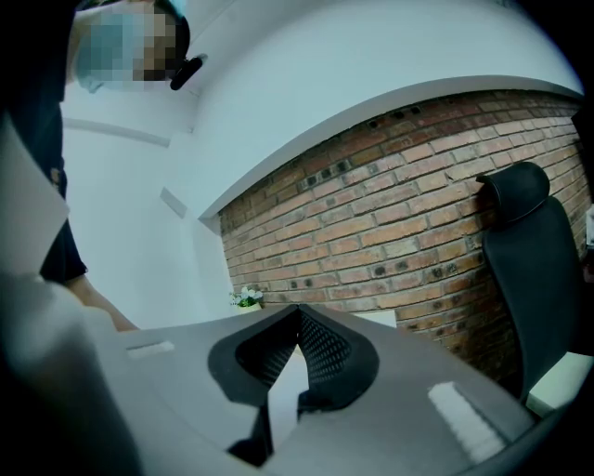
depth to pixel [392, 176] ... 41 centimetres
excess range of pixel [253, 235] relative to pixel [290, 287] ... 11 centimetres
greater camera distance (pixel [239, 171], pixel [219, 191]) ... pixel [219, 191]
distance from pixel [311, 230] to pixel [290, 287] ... 29 centimetres
